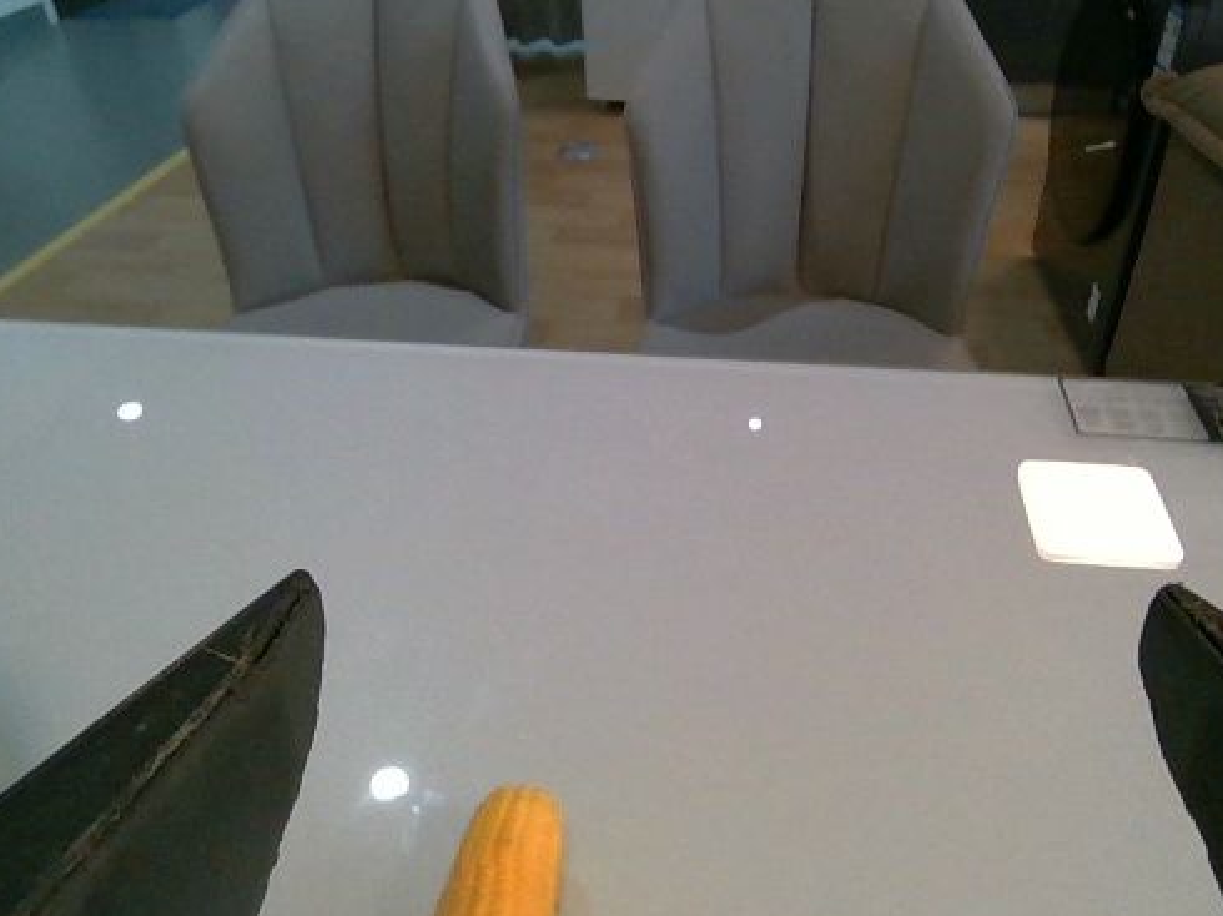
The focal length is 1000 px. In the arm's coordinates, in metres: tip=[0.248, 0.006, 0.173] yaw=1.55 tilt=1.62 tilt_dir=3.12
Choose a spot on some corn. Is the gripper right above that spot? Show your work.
Corn: at (495, 884)
Going straight down, the gripper lands: below the picture
Error right in the picture ≈ -0.076 m
Error up in the picture ≈ 0.168 m
Picture right, in the arm's axes = (cos(yaw), sin(yaw)) = (cos(1.55), sin(1.55)) = (0.021, 1.000)
Picture up, in the arm's axes = (-sin(yaw), cos(yaw)) = (-1.000, 0.021)
Move = error right × picture right + error up × picture up = -0.076 × (0.021, 1.000) + 0.168 × (-1.000, 0.021) = (-0.170, -0.072) m
New position = tip + move = (0.248, 0.006) + (-0.170, -0.072) = (0.078, -0.066) m
Distance to move = √((-0.170)² + (-0.072)²) = 0.185 m
Lined up (within 0.02 m)? 0.185 ≥ 0.02, so no
